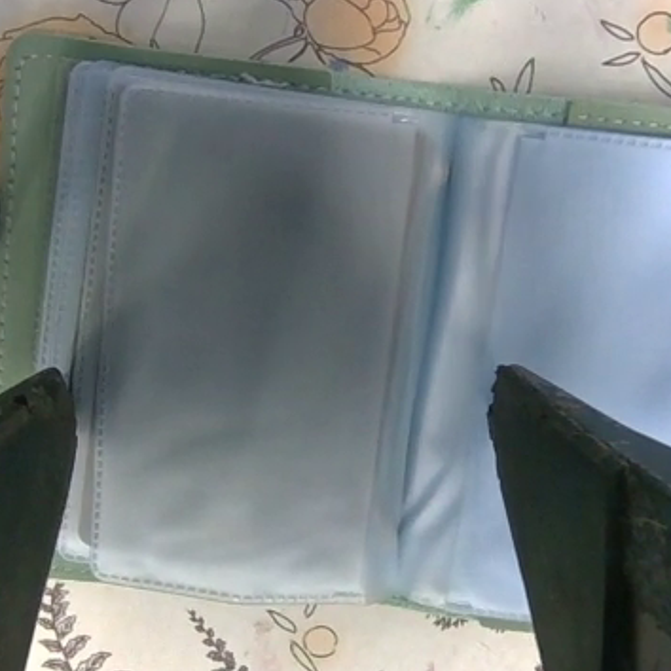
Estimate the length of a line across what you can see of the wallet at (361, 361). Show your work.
Physical size ≈ 10.0 cm
Endpoints: (333, 599), (394, 82)
Apparent size = √((394 - 333)² + (599 - 82)²) = 521 px
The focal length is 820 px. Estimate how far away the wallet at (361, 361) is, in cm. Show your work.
Distance = focal length × physical size / apparent size = 820 × 10.0 / 521 = 15.7 cm
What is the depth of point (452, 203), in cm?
14.6
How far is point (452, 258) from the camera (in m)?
0.147
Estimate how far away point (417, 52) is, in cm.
15.2
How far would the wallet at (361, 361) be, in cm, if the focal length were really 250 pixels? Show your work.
Distance = focal length × physical size / apparent size = 250 × 10.0 / 521 = 4.8 cm
